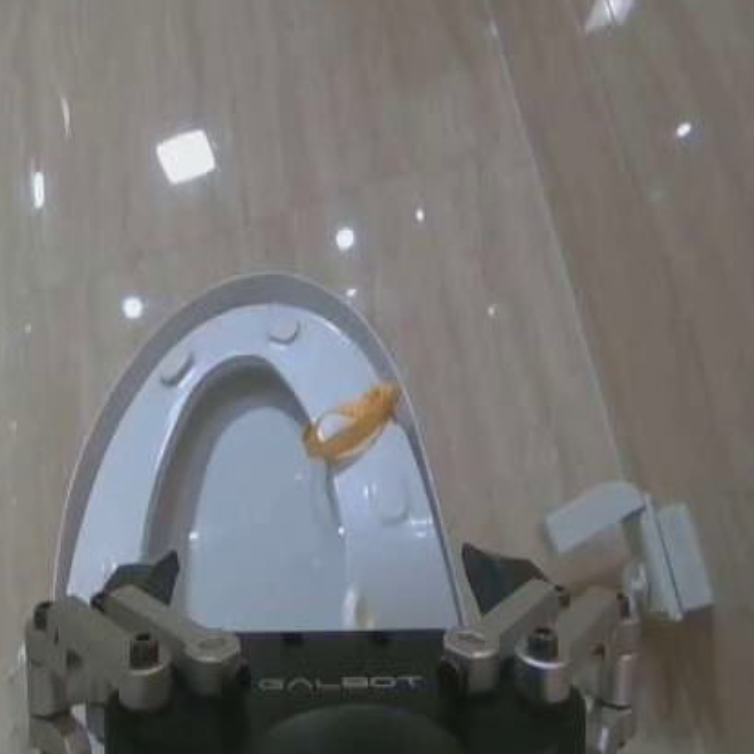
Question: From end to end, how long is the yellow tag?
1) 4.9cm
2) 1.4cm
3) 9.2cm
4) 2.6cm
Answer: 3)

